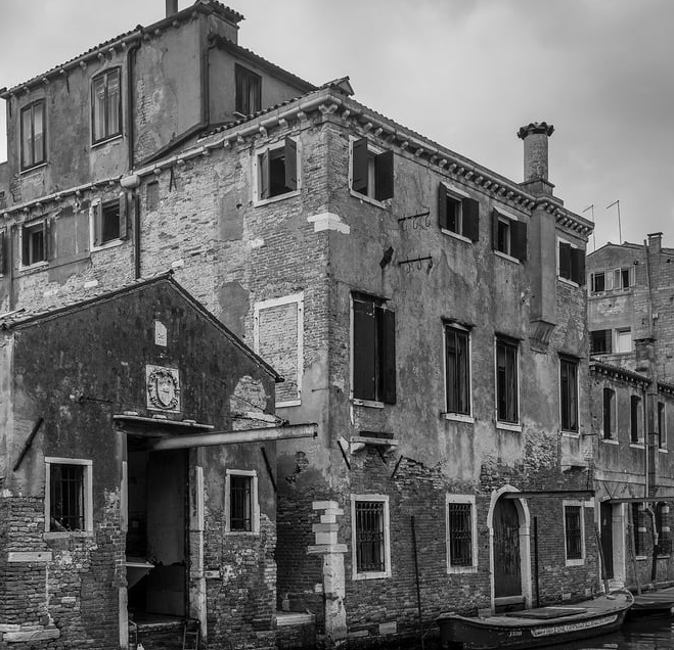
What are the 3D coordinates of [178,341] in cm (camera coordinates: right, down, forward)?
(-220, 23, 1447)

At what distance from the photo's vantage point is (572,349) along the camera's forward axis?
23.8 m

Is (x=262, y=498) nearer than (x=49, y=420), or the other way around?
(x=49, y=420)

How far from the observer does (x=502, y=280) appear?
21.5 m

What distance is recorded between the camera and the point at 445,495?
1911 centimetres

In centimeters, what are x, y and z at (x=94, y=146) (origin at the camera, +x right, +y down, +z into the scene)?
(-491, -361, 2116)

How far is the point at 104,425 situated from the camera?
13.2 metres

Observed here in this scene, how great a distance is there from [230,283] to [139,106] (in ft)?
15.2

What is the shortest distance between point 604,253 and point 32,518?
97.5ft

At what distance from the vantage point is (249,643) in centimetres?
1474

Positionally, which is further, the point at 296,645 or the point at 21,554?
the point at 296,645

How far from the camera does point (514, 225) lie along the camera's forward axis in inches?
868

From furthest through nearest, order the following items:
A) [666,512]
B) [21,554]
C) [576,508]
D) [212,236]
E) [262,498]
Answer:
[666,512] → [576,508] → [212,236] → [262,498] → [21,554]

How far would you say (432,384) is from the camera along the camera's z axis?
1907 cm

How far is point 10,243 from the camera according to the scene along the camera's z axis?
22156 millimetres

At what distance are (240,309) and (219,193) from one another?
2177 millimetres

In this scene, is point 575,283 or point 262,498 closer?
point 262,498

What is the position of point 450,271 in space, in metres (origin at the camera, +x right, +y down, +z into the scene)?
(2.13, -1.00, 19.92)

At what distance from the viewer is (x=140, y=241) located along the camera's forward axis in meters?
19.9

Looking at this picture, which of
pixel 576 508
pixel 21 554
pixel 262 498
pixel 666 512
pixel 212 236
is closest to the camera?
pixel 21 554

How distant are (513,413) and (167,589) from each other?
9.20m

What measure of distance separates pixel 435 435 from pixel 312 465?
3.09 meters

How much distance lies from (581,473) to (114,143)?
1240cm
